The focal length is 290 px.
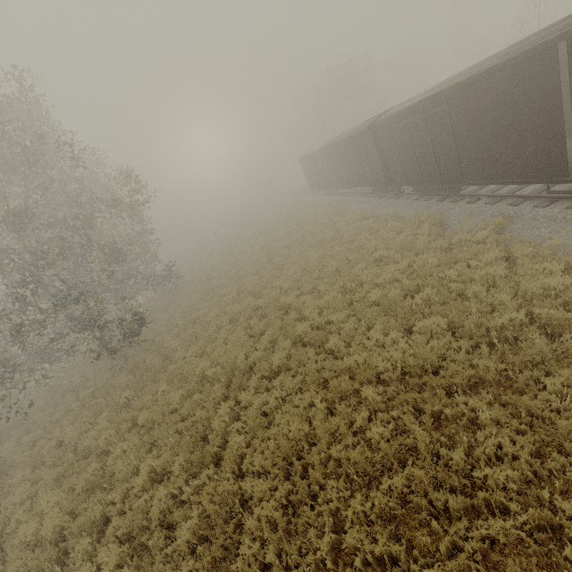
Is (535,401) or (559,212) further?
(559,212)

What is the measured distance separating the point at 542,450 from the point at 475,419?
1003mm

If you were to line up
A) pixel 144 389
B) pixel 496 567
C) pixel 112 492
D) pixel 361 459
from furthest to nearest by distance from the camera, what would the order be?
pixel 144 389 → pixel 112 492 → pixel 361 459 → pixel 496 567

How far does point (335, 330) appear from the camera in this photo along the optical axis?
392 inches

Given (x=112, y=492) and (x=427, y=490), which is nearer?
(x=427, y=490)

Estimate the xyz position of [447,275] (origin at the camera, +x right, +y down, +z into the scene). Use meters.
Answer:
(5.27, -0.34, 9.34)

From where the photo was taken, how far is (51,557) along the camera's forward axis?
23.2 feet

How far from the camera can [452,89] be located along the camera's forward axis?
32.7ft

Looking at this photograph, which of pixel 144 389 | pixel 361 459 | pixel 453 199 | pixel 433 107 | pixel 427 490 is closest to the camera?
pixel 427 490

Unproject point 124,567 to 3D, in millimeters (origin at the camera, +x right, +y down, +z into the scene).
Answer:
(-3281, 5735, 5816)

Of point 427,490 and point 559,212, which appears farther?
point 559,212

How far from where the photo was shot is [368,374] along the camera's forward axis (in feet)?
23.7

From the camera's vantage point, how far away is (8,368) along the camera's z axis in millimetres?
13844

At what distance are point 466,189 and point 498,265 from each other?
802cm

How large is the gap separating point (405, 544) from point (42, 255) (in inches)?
661

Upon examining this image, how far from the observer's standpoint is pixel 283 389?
857 cm

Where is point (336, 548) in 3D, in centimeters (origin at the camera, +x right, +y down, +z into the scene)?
(86, 449, 489)

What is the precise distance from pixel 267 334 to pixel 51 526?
8.00 metres

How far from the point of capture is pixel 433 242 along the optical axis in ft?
37.0

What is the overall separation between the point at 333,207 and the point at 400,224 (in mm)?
11131

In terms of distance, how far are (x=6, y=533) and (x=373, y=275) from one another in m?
14.7
